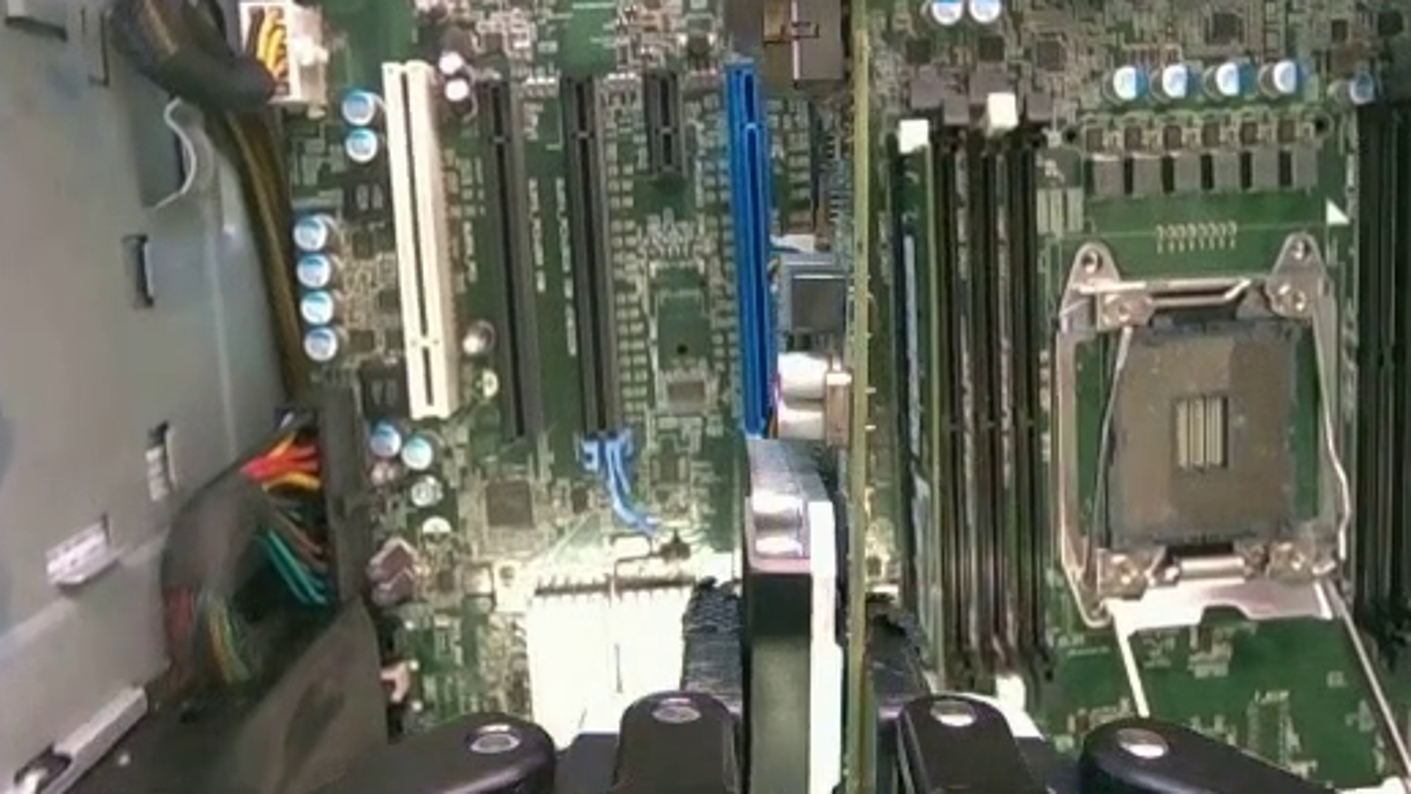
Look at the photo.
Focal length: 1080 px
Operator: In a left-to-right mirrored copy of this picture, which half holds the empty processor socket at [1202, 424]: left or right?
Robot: left
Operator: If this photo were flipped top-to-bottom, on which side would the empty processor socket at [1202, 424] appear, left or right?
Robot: right
